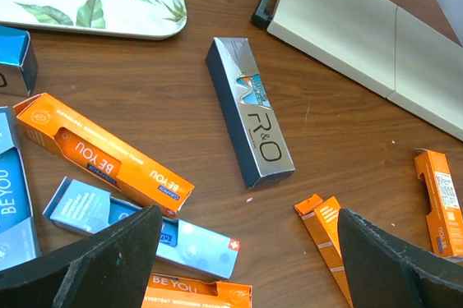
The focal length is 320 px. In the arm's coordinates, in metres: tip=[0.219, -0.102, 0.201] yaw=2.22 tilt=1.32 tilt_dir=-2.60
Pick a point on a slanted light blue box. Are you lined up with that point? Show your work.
Slanted light blue box: pixel (81, 208)
Spot straight below the gripper: (184, 264)
Gap right in the image ≈ -0.090 m
Gap up in the image ≈ 0.040 m
Image right, in the arm's axes = (cos(yaw), sin(yaw)) = (cos(2.22), sin(2.22)) = (-0.605, 0.797)
Image up, in the arm's axes = (-sin(yaw), cos(yaw)) = (-0.797, -0.605)
Move = gap right × image right + gap up × image up = -0.090 × (-0.605, 0.797) + 0.040 × (-0.797, -0.605) = (0.023, -0.096) m
Target = tip + move = (0.219, -0.102) + (0.023, -0.096) = (0.242, -0.198) m
Distance to move = √(0.023² + (-0.096)²) = 0.099 m
Lined up (within 0.02 m)? 0.099 ≥ 0.02, so no
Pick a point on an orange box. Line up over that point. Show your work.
Orange box: pixel (450, 239)
Spot straight below the gripper: (184, 264)
Gap right in the image ≈ 0.351 m
Gap up in the image ≈ 0.051 m
Image right, in the arm's axes = (cos(yaw), sin(yaw)) = (cos(2.22), sin(2.22)) = (-0.605, 0.797)
Image up, in the arm's axes = (-sin(yaw), cos(yaw)) = (-0.797, -0.605)
Move = gap right × image right + gap up × image up = 0.351 × (-0.605, 0.797) + 0.051 × (-0.797, -0.605) = (-0.253, 0.249) m
Target = tip + move = (0.219, -0.102) + (-0.253, 0.249) = (-0.034, 0.147) m
Distance to move = √((-0.253)² + 0.249²) = 0.355 m
Lined up already (within 0.02 m)? 0.355 ≥ 0.02, so no
